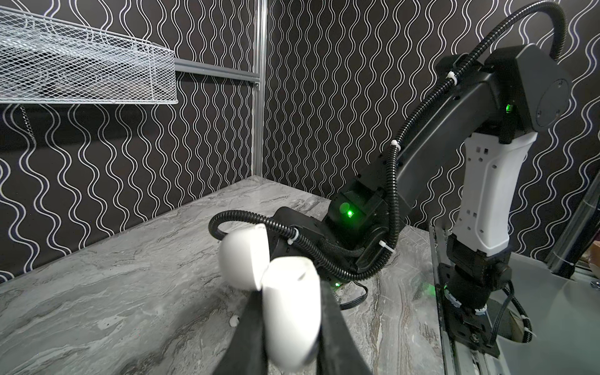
(1) Let me know the depth of pixel <143, 343>. Tell me briefly.
Solution: From the lens, pixel <143, 343> is about 31.5cm away.
(2) Find which of pixel <57, 283> and pixel <528, 198> lies farther from the camera. Tell me briefly.
Solution: From the camera's viewpoint, the farther of pixel <57, 283> and pixel <528, 198> is pixel <528, 198>.
(3) Work out how far pixel <334, 78> is from the camera's viewpoint. Tell me briefly.
Solution: The camera sees pixel <334, 78> at a depth of 74.2cm.
